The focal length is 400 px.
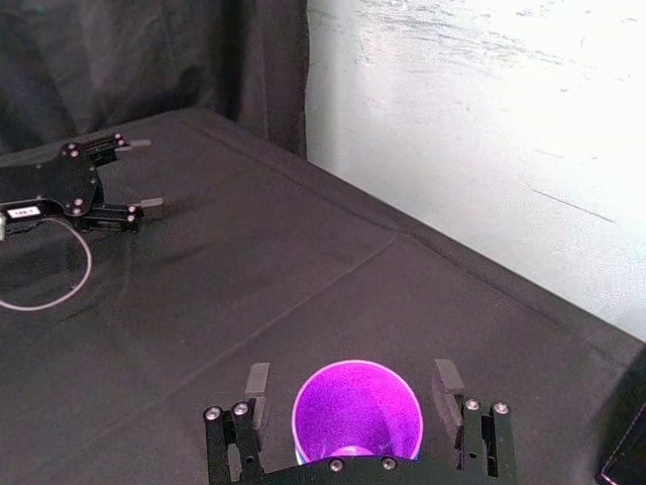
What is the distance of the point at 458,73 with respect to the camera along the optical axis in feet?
2.133

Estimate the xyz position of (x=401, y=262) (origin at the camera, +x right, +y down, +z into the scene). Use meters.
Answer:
(0.082, 0.015, 0.437)

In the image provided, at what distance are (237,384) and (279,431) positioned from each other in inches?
2.17

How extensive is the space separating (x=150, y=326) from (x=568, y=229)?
0.605 metres

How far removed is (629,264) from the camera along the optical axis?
1.870ft

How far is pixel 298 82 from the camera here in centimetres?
79.2

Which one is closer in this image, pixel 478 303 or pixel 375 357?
pixel 375 357

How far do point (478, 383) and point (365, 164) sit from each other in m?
0.676

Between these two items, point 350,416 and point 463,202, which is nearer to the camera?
point 350,416

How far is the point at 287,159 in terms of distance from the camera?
0.633 meters

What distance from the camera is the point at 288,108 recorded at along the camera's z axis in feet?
2.762

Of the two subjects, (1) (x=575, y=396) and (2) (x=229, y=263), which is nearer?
(1) (x=575, y=396)

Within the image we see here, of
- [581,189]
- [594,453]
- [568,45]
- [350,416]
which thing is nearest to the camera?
[350,416]

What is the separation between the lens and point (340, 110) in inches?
35.94

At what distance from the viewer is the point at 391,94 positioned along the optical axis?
2.558 ft

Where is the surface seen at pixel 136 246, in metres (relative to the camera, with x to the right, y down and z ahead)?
(-0.225, -0.003, 0.469)

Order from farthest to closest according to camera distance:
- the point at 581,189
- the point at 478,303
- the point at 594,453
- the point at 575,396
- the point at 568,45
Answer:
the point at 581,189 > the point at 568,45 > the point at 478,303 > the point at 575,396 > the point at 594,453

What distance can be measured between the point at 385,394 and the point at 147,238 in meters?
0.369

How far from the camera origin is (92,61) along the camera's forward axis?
66.5 cm

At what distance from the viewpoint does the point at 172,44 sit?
71.3 cm

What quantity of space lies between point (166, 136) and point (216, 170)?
0.173m

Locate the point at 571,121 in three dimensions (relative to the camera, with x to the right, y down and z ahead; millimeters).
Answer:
(341, -177, 549)

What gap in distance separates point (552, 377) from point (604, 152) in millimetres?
370
